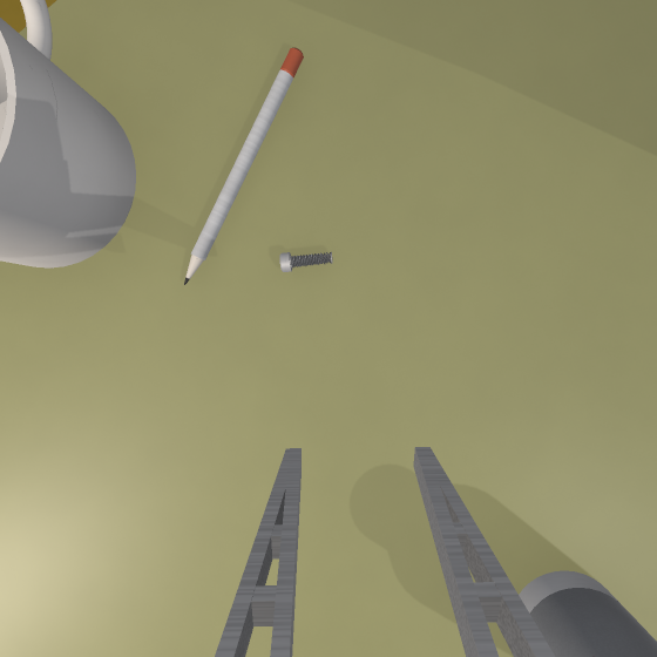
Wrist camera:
1. Distance and direction, both horizontal and vertical, from the gripper's aim to the pen?
Adjust 4.6 cm left and 6.8 cm up.
2. what's the forward distance to the bolt from the fingertips along the gripper's pointing direction
I'd say 11.8 cm.
3. quick check: the mug left or right of the tool tip
Left.
4. Do we move right or left to line up with the bolt?
Looks like left.
5. My fingers vs the spot at pixel <208, 181>: how far apart, left to right?
6.5 cm left.
